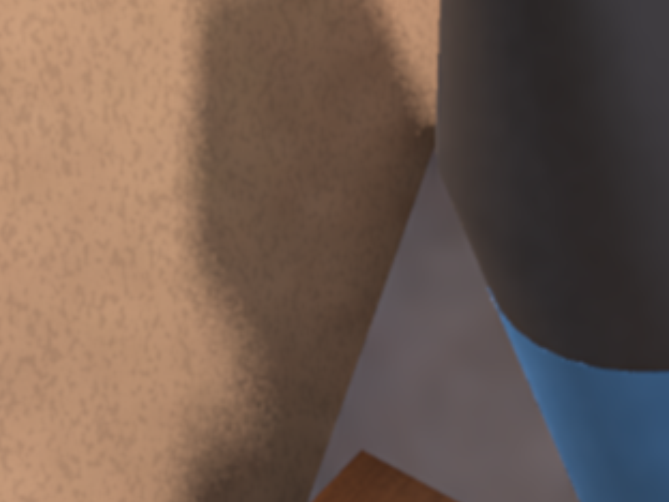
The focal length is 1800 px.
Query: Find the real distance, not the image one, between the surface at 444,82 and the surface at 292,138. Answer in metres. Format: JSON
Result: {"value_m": 0.174}
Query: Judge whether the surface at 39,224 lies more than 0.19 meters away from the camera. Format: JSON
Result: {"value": true}
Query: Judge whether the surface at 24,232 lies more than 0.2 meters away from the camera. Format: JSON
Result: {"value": true}
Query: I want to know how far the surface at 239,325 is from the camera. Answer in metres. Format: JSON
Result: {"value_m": 0.380}
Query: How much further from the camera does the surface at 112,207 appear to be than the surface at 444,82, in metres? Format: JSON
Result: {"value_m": 0.105}
